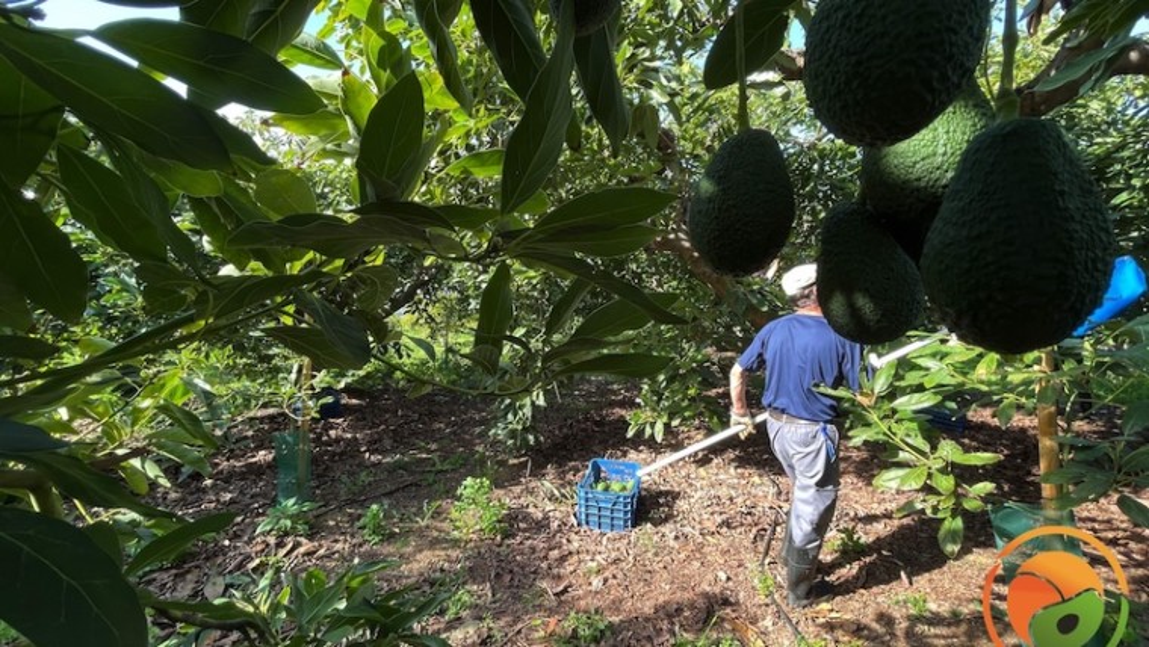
The depth of the gray trousers at 808,476 is 153 inches.
Out of the point at 968,281 and the blue plastic crate at 608,501, closest to the camera is the point at 968,281.
The picture puts the wooden stake at 1046,433 at a depth of 123 inches.
Of the point at 1063,213 and the point at 880,272, the one nearer the lens is the point at 1063,213.
In camera coordinates, the point at 921,17 has a depth of 33 inches.
